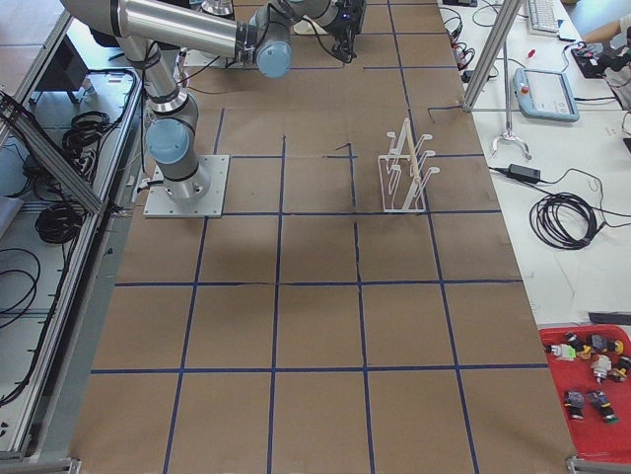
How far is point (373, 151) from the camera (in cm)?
130.7
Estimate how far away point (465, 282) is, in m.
1.06
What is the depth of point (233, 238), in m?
1.14
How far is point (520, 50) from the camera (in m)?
1.70
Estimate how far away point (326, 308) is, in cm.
102.5
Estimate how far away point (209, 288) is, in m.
1.06
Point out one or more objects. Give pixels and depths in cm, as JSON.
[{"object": "black power adapter", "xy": [519, 170], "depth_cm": 132.3}, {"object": "aluminium frame post", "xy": [506, 20], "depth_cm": 109.8}, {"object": "teach pendant tablet", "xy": [542, 95], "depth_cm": 151.9}, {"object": "white keyboard", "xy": [544, 21], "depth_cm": 176.5}, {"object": "white wire cup rack", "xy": [402, 179], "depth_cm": 124.7}, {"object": "coiled black cable", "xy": [562, 221], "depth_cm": 122.6}]
